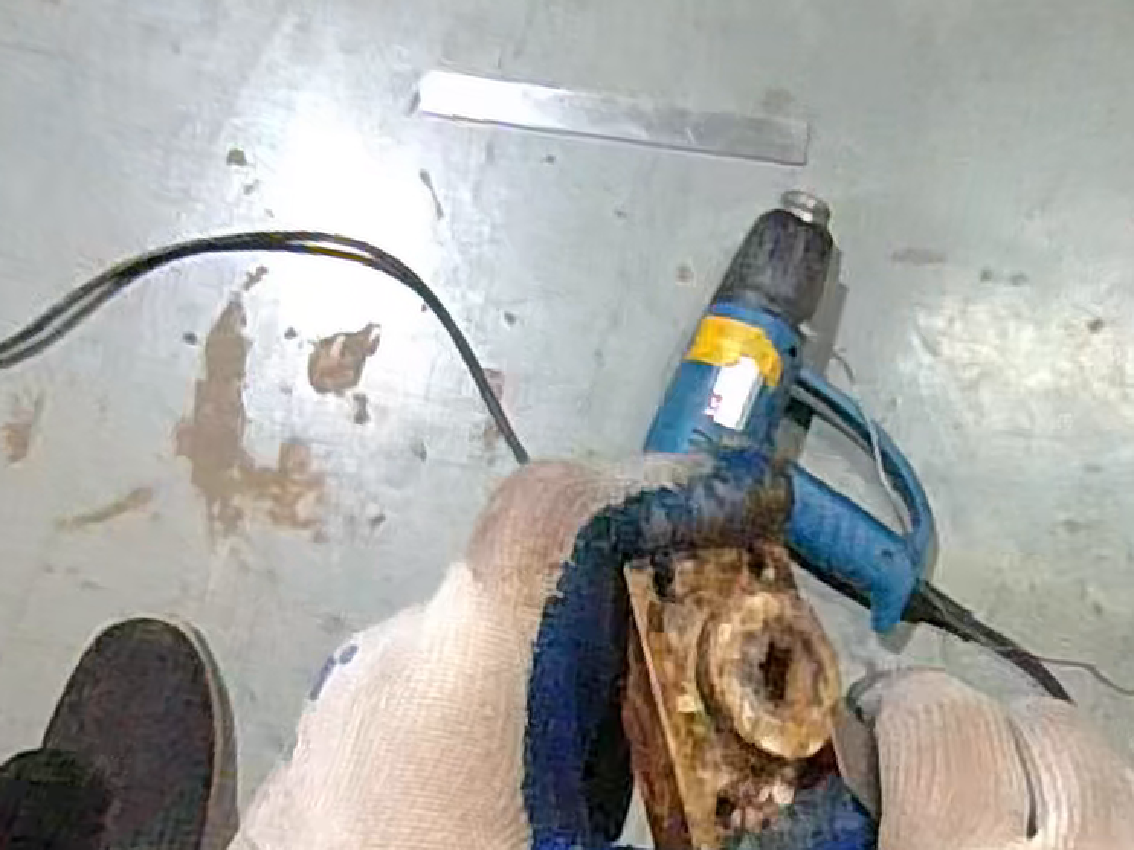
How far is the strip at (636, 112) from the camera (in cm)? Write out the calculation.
Edge pixels: (415, 91), (809, 146)
True span ≈ 27.4 cm
Apparent span = √((809 - 415)² + (146 - 91)²) = 398 px
Focal length ≈ 1150 px
Depth = focal length · true span / apparent span = 1150 · 27.4 / 398 = 79.2 cm
